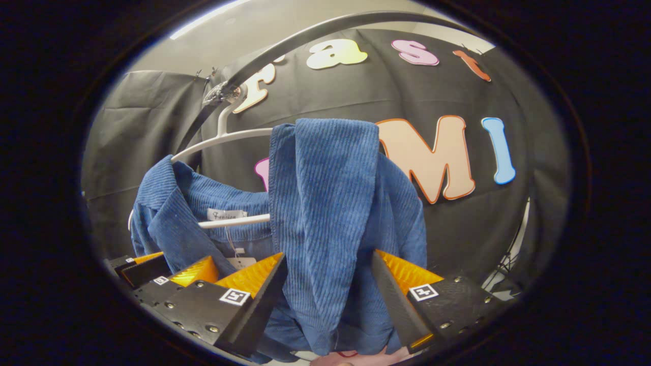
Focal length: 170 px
How far is the surface at column 341, row 97 located from the surface at column 408, row 106 (cm)? No need to be exact.
Answer:
21 cm
distance from the surface at column 357, row 134 to the surface at column 427, row 227 (cm)? No need to be exact.
Answer:
Close to 44 cm.
Check which of the surface at column 341, row 97 and the surface at column 295, row 132 is farther from the camera.
Answer:
The surface at column 341, row 97.
Find the real distance, not the image one, between the surface at column 361, row 224 and the surface at column 319, row 306. Answer in cm. No need to be exact.
Answer:
Somewhere around 10 cm.
hey which is further back, the surface at column 427, row 227 or the surface at column 357, row 134
Answer:
It's the surface at column 427, row 227.
Judge whether the surface at column 408, row 106 lies more than 30 cm away from the camera. Write 1 for yes and 0 for no.
Answer:
1
